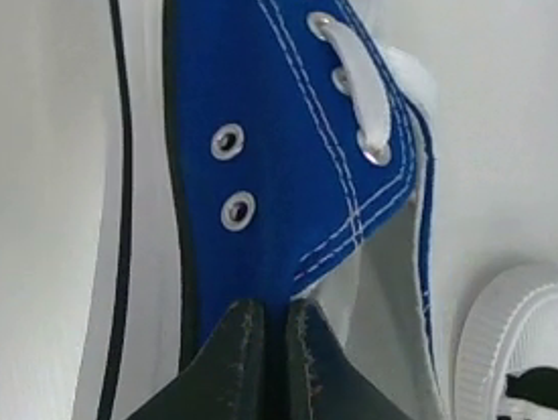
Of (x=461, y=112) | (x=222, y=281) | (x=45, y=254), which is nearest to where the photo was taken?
(x=222, y=281)

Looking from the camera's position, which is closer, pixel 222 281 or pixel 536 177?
pixel 222 281

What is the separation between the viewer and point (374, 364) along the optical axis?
180mm

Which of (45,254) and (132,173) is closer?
(132,173)

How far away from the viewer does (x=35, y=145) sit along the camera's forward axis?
0.336 metres

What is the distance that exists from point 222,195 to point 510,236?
28.9 centimetres

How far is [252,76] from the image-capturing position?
0.560 feet

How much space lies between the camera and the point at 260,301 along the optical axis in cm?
15.3

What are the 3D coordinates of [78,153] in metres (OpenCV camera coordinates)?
(-0.087, -0.025, 0.342)

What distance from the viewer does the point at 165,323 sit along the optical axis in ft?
0.535

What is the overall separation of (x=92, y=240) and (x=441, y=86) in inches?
7.74

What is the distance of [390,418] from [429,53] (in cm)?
34.7

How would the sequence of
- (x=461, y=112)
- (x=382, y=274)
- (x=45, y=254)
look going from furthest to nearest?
(x=461, y=112) > (x=45, y=254) > (x=382, y=274)

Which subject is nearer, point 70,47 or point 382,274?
point 382,274

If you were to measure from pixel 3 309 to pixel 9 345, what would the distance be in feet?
0.050

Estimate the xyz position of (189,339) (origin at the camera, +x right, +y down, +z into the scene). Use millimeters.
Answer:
(-18, 26, 159)

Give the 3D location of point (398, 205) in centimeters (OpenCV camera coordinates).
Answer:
(2.4, -0.1, 16.1)

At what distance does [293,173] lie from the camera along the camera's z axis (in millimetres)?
161

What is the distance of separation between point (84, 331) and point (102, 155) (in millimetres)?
77

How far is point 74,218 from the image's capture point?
339 mm

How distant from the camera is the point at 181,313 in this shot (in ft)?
0.529

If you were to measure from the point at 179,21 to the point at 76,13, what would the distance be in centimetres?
19.0

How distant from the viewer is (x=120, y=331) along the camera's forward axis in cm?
17.0
